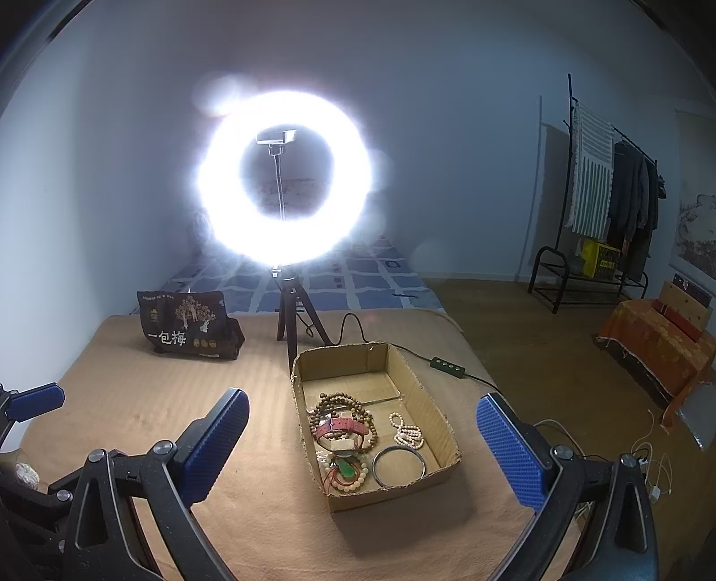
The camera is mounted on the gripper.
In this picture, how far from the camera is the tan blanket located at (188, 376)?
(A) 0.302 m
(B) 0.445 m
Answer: (B)
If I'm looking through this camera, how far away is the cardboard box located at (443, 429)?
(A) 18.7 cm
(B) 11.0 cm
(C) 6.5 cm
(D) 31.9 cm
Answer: (D)
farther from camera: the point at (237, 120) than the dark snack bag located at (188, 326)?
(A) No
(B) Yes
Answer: (A)
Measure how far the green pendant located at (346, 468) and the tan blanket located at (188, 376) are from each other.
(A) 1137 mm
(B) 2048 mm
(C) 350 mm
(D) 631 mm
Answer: (C)
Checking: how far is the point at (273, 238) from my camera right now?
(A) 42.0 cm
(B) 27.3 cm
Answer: (A)
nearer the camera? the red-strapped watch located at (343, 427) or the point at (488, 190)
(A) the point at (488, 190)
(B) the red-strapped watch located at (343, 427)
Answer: (B)
